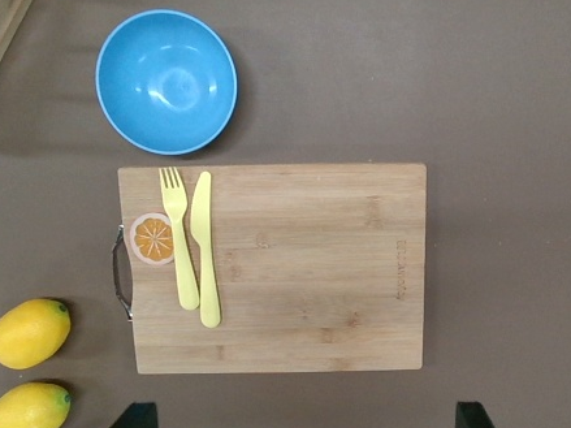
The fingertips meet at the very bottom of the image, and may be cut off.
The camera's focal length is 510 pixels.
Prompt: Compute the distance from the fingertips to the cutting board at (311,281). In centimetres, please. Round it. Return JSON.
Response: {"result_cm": 40}

